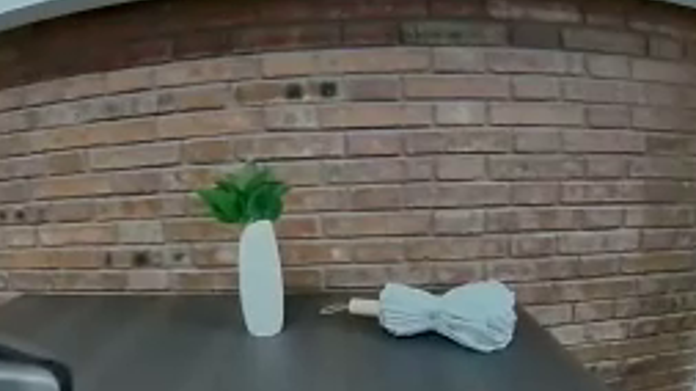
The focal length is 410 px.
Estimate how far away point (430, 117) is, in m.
0.862
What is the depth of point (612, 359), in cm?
96.5
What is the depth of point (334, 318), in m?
0.793
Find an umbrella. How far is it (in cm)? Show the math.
Pixel: (452, 318)
Edges: (378, 316), (513, 316)
Size in the image = 513 − 378 = 135 px
Real size ≈ 21.9 cm
Depth = focal length × real size / size in the image = 410 × 21.9 / 135 = 66.5 cm
